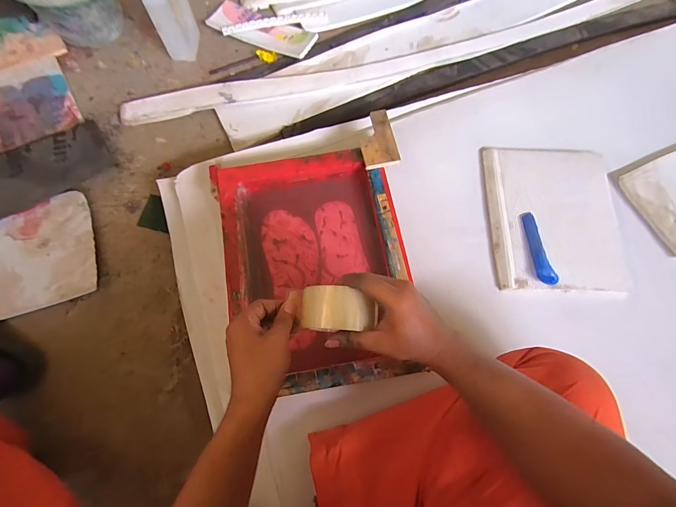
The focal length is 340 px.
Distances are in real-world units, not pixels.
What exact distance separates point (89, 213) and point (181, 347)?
343 millimetres

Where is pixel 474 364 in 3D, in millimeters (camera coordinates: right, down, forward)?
(141, 116, 365)

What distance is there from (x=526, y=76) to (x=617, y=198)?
31.7 cm

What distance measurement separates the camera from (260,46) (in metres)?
0.829

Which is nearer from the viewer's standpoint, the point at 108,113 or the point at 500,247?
the point at 500,247

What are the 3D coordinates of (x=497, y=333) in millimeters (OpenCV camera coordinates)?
(271, 136, 599)

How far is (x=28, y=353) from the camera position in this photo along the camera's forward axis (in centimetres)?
60.5

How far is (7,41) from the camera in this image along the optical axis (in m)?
0.787

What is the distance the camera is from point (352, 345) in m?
0.383

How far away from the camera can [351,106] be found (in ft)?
2.619

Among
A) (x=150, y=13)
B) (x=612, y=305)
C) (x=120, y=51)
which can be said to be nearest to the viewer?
(x=612, y=305)

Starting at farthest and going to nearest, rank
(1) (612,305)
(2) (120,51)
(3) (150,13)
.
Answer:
(2) (120,51) → (3) (150,13) → (1) (612,305)

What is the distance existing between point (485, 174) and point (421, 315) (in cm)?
42.6

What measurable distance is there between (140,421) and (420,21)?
1075 mm

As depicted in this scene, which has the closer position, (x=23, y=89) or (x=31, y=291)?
(x=31, y=291)

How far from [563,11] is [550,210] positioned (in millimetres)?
600

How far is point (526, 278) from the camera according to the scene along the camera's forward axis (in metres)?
0.609

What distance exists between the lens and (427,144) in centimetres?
71.8

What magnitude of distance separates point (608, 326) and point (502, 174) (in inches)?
12.80

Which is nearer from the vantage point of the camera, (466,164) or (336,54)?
(466,164)

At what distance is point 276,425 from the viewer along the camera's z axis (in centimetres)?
55.5

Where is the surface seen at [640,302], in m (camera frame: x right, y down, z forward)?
(0.533, 0.087, 0.628)

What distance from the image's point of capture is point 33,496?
43.2cm
